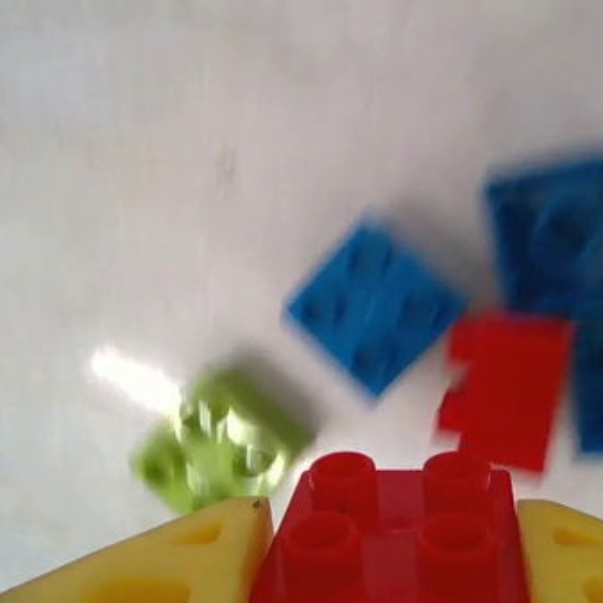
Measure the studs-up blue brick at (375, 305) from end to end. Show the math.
Physical size ≈ 3.1 cm
Opposite edges: (328, 260), (423, 351)
Apparent size = √((423 - 328)² + (351 - 260)²) = 132 px
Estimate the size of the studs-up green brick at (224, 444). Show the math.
Physical size ≈ 3.7 cm
Opposite edges: (170, 506), (268, 397)
Apparent size = √((268 - 170)² + (506 - 397)²) = 147 px
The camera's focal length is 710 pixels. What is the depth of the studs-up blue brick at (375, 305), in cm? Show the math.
Depth = focal length · physical size / apparent size = 710 · 3.1 / 132 = 16.7 cm
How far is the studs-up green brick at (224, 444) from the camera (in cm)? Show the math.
Depth = focal length · physical size / apparent size = 710 · 3.7 / 147 = 17.9 cm
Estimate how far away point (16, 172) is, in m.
0.199
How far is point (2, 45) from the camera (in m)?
0.198
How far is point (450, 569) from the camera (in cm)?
6.8
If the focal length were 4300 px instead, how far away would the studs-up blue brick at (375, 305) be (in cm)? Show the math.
Depth = focal length · physical size / apparent size = 4300 · 3.1 / 132 = 101.0 cm
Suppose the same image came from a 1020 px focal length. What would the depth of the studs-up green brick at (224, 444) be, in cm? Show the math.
Depth = focal length · physical size / apparent size = 1020 · 3.7 / 147 = 25.7 cm
